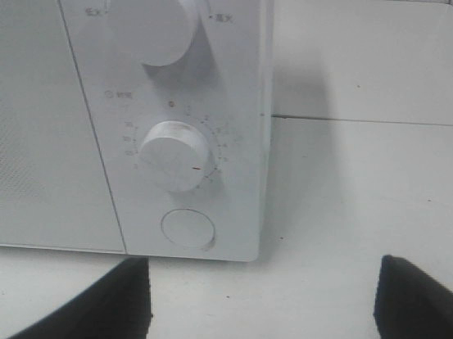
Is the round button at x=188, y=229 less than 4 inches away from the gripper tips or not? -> No.
